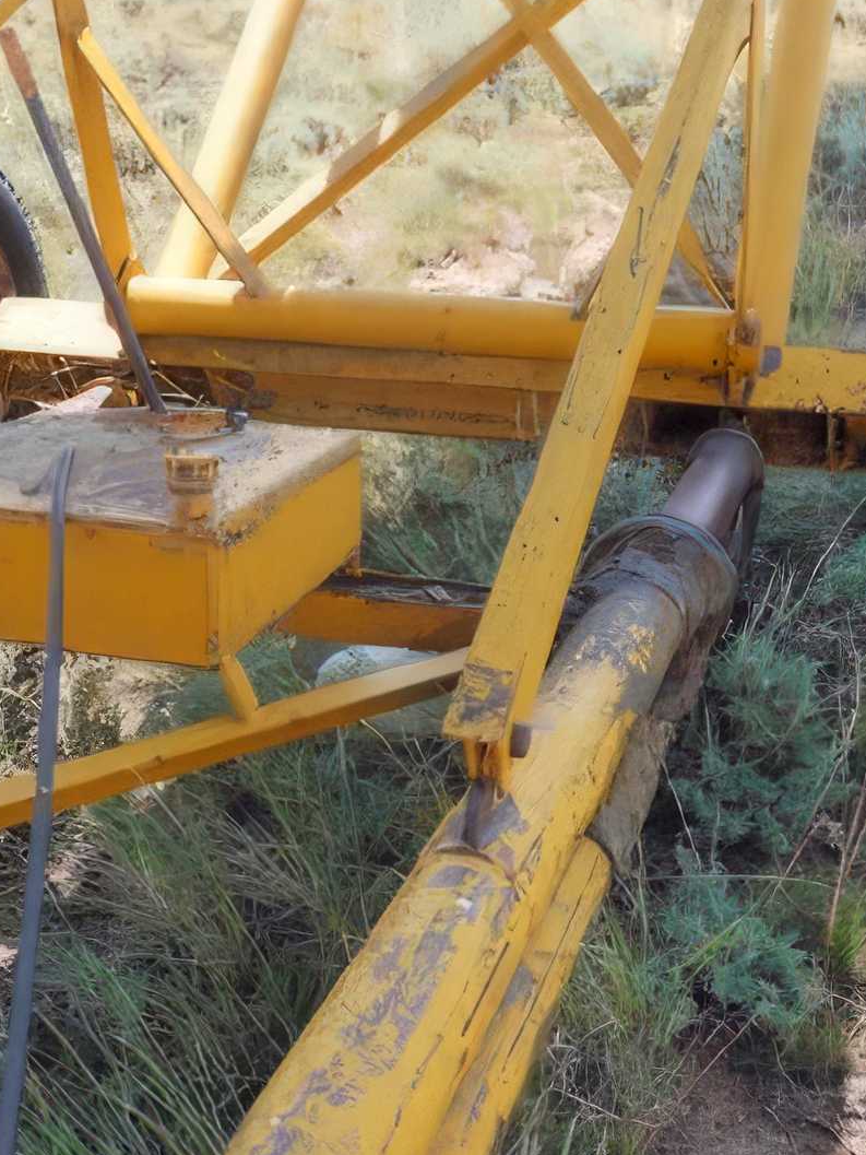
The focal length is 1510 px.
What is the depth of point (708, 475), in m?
3.039
